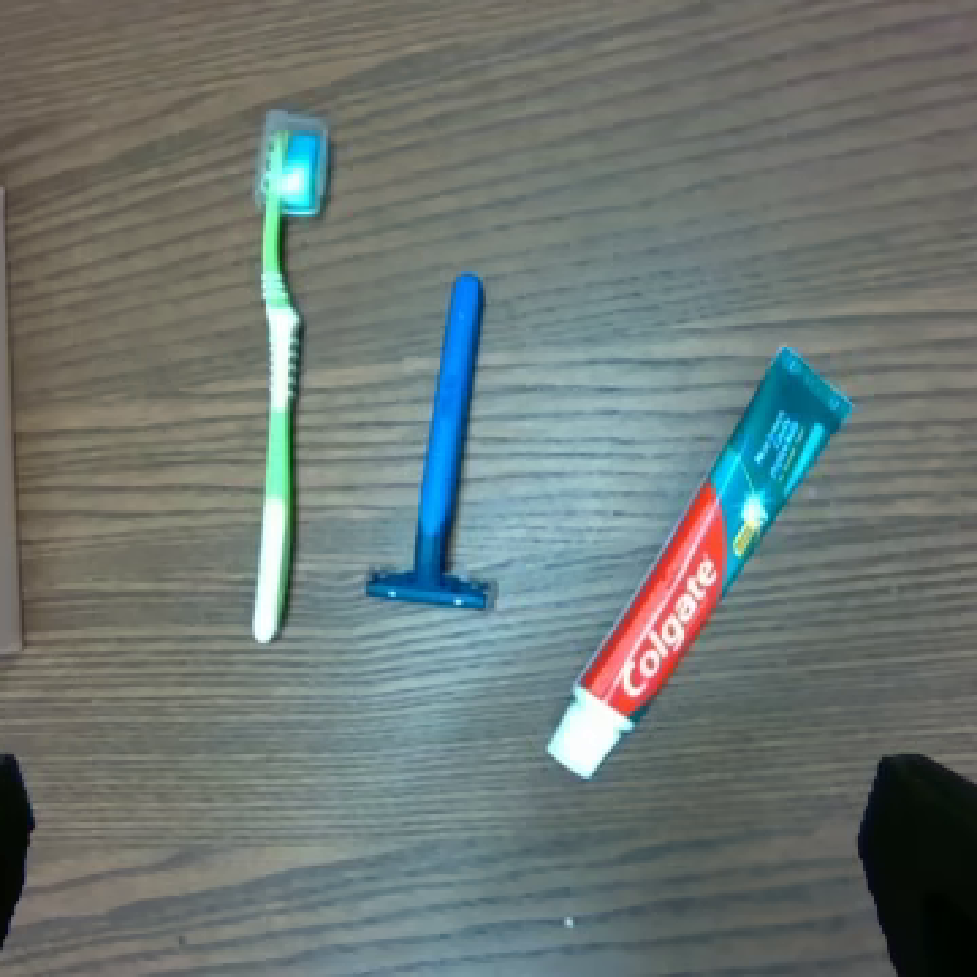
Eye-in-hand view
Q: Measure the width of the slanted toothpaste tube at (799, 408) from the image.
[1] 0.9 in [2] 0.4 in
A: 1
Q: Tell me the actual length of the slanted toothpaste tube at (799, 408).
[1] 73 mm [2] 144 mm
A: 2
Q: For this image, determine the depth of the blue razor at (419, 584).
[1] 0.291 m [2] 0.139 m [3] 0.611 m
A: 1
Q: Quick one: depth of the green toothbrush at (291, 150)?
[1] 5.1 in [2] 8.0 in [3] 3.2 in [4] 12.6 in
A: 4
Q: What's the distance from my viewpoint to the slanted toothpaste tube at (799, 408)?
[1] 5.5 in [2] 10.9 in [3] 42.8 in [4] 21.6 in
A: 2
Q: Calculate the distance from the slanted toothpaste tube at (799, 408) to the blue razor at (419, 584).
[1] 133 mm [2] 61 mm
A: 1
